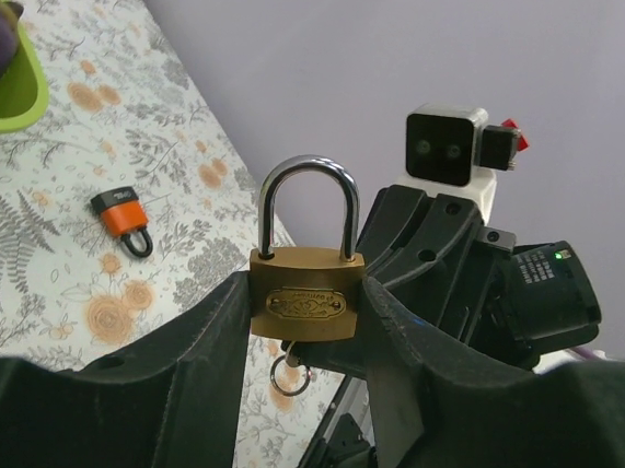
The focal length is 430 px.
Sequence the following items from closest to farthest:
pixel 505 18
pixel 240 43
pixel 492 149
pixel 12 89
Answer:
1. pixel 492 149
2. pixel 12 89
3. pixel 505 18
4. pixel 240 43

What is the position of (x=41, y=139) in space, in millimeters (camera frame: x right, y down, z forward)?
(-257, -89, 400)

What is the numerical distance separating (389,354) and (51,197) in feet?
1.284

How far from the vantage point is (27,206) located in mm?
356

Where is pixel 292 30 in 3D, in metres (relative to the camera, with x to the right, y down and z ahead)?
(-0.031, -0.317, 0.663)

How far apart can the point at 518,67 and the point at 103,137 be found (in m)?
0.531

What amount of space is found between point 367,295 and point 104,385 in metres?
0.095

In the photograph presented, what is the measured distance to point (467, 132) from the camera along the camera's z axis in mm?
234

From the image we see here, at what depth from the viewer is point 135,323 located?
0.384 meters

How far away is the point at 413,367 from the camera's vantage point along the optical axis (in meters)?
0.074

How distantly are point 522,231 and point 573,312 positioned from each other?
1.266ft

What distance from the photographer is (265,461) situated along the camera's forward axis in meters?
0.425

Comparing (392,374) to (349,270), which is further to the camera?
(349,270)

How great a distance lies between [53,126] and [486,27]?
1.784 feet

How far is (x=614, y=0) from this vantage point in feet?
1.712

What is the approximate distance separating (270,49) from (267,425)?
547 mm

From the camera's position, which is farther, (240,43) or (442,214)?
(240,43)

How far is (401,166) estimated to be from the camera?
65.4 cm

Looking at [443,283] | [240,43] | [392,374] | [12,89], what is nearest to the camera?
[392,374]

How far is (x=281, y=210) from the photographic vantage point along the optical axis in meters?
0.729

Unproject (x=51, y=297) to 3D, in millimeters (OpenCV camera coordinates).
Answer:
(-206, 51, 334)

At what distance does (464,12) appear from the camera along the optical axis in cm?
58.1

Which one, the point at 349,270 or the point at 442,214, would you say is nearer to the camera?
the point at 349,270
